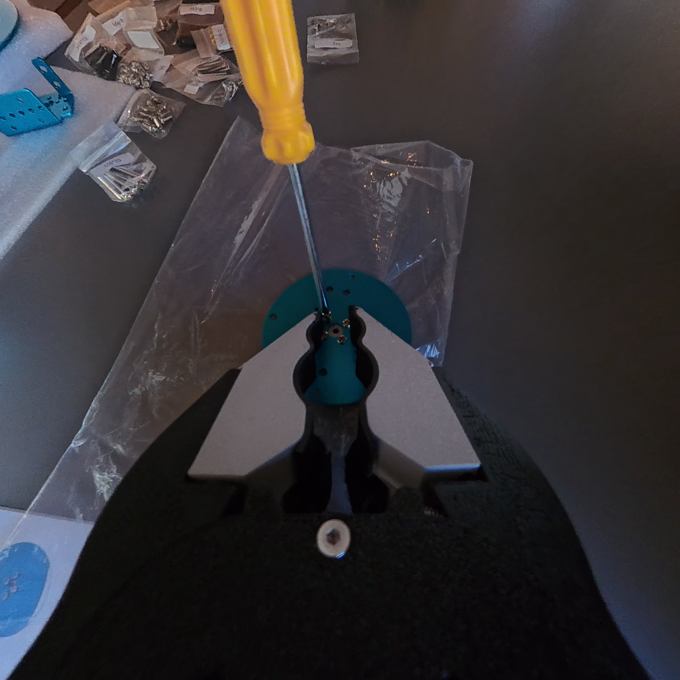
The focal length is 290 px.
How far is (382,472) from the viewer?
0.07 m

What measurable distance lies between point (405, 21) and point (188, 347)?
308 millimetres

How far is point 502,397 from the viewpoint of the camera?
0.465ft

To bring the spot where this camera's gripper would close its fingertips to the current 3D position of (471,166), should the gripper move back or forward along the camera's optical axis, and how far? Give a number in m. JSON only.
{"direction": "forward", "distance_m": 0.033}

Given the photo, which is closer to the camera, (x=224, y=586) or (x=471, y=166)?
(x=224, y=586)

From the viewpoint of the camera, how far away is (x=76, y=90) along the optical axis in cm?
23.3

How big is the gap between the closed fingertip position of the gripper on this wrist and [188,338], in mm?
89

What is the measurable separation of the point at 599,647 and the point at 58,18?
1.577 feet

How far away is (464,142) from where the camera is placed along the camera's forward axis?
0.19 metres

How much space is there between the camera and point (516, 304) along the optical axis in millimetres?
155

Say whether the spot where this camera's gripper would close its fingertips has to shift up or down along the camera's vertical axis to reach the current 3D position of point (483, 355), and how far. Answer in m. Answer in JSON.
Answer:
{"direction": "down", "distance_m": 0.023}

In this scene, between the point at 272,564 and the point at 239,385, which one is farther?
the point at 239,385

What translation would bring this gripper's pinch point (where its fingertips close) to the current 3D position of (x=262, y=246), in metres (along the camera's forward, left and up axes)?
(0.026, 0.049, 0.044)

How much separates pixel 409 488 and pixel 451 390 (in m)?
0.04

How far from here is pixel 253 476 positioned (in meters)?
0.06

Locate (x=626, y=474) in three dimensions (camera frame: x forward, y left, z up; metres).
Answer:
(0.128, -0.129, -0.060)

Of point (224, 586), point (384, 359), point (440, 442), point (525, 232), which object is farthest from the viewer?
point (525, 232)

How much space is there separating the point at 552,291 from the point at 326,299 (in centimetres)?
12.4

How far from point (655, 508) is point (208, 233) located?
0.27 metres

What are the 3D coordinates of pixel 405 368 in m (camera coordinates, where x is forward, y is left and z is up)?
(0.095, -0.022, -0.010)

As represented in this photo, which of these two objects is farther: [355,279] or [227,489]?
[355,279]

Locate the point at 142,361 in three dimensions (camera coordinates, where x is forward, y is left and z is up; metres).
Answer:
(0.162, 0.112, -0.012)

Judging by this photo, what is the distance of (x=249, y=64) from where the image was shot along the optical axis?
0.236 ft

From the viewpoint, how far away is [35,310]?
177mm

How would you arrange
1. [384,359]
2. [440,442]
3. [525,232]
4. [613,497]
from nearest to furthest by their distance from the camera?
[440,442], [384,359], [613,497], [525,232]

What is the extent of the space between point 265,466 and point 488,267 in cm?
15.8

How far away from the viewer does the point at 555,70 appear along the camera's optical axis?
0.20m
